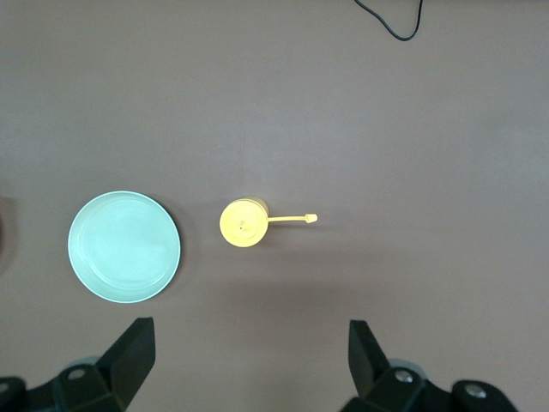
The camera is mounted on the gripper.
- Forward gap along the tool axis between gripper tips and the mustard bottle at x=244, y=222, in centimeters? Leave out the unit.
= 26.8
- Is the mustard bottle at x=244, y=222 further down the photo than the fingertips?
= no
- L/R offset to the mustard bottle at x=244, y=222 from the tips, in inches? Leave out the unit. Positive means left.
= 1.1
